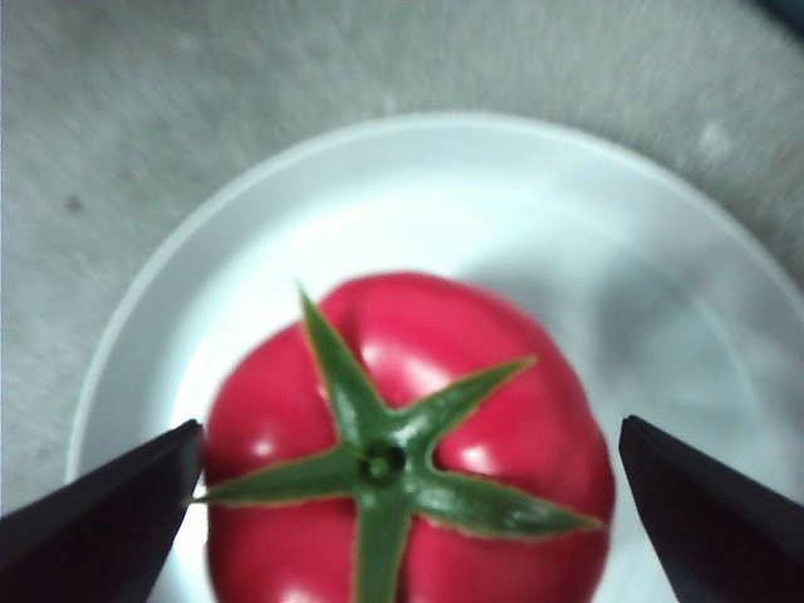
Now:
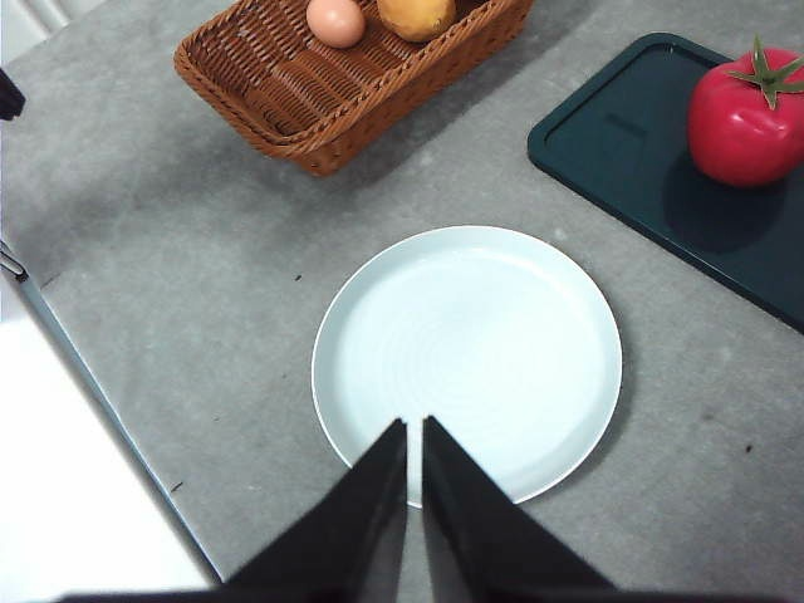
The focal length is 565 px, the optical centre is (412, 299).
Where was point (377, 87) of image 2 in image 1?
out of view
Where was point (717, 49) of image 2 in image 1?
out of view
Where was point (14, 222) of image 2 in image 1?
out of view
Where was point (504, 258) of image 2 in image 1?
[563, 204]
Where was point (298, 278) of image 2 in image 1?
[72, 205]
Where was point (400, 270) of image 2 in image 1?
[298, 218]
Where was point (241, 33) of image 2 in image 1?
out of view
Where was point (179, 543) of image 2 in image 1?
out of view
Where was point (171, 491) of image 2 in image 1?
out of view
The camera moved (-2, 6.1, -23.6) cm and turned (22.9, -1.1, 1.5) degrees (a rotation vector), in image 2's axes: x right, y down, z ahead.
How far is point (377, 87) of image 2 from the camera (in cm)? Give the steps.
Match in image 1: out of view, so can't triangulate
Estimated depth: about 40.4 cm
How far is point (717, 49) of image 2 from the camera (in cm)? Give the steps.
Match in image 1: out of view, so can't triangulate
Estimated depth: about 44.5 cm
